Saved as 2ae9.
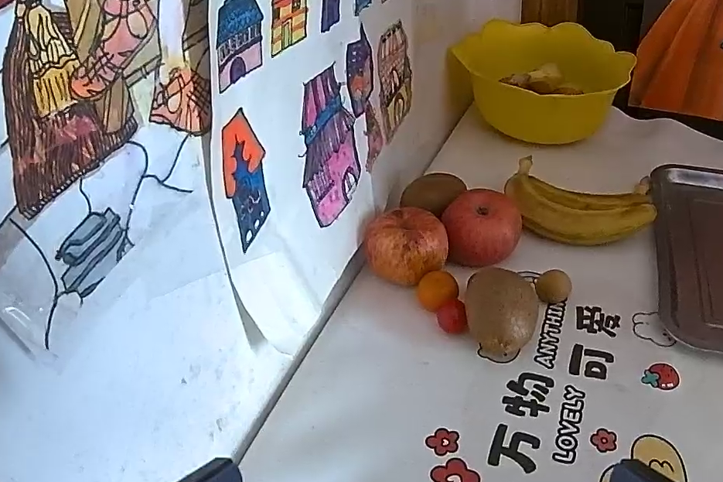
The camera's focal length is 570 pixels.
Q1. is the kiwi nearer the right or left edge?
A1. right

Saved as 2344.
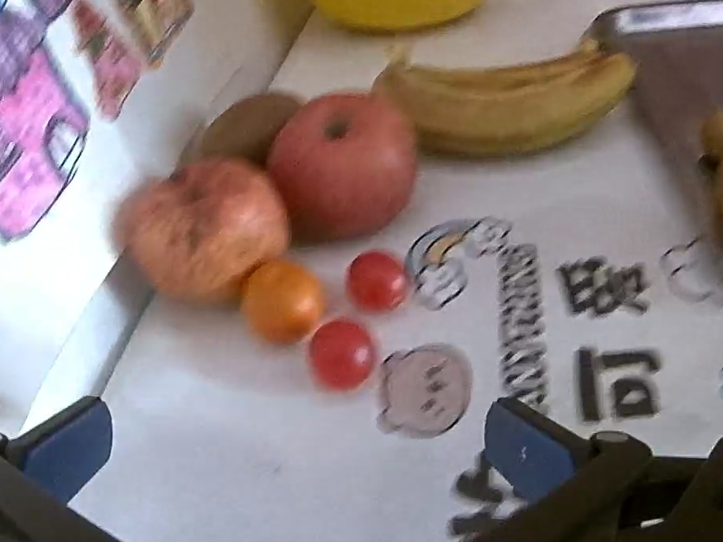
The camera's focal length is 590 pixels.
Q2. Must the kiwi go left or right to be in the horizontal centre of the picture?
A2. right

